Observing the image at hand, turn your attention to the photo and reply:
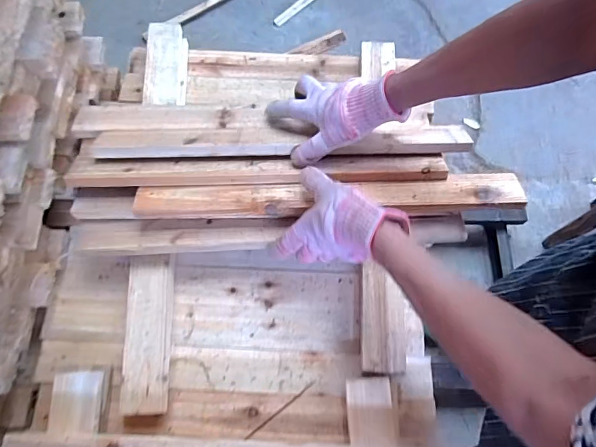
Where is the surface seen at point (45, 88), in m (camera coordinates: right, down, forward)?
(-0.325, -0.174, 0.549)

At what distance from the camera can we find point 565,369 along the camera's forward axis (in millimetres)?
303

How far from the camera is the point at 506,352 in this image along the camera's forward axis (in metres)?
0.328

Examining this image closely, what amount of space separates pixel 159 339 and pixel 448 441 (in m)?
0.899

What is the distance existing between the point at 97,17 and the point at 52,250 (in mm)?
1414

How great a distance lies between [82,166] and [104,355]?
0.245 metres

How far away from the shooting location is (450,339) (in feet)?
1.153

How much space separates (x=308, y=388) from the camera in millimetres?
533

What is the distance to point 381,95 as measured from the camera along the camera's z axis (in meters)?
0.494

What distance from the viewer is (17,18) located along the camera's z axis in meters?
0.478

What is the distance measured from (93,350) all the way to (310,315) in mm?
281

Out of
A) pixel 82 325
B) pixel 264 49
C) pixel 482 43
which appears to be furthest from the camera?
pixel 264 49

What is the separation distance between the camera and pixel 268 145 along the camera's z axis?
0.552 metres

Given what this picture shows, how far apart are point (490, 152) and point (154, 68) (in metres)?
1.119

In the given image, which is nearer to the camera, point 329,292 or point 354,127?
point 354,127

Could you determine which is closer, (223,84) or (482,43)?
(482,43)

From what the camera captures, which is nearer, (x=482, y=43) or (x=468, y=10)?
(x=482, y=43)

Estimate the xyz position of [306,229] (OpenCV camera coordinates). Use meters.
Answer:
(0.010, 0.007, 0.498)

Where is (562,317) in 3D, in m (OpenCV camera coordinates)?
(0.339, 0.121, 0.546)

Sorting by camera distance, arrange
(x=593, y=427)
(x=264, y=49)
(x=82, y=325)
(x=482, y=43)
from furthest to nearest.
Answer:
(x=264, y=49) → (x=82, y=325) → (x=482, y=43) → (x=593, y=427)

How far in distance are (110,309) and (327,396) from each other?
1.000 ft

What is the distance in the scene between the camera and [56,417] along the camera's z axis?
1.580ft

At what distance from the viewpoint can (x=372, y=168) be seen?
554 millimetres
